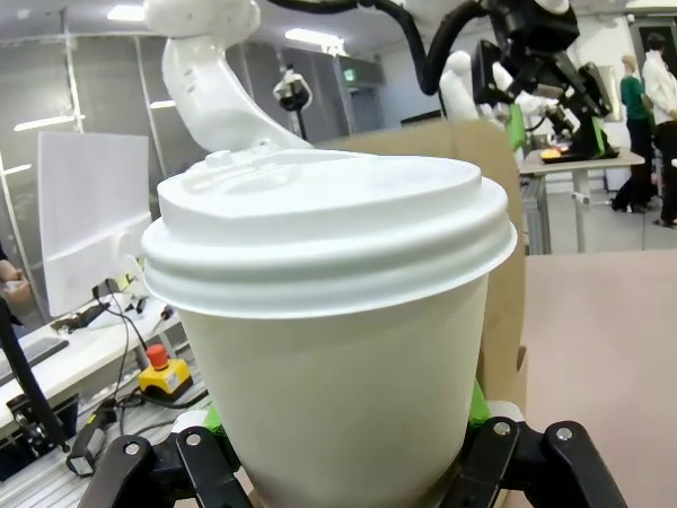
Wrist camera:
range offset point 112,62 behind point 80,342 = 76 inches
point 133,412 distance from viewpoint = 27 inches
Euclidean distance point 112,62 to point 254,142 = 124 inches
sensor-to-point 254,142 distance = 23 inches
sensor-to-point 66,369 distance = 27 inches
point 69,499 observed depth = 18 inches
point 138,370 z-depth = 32 inches
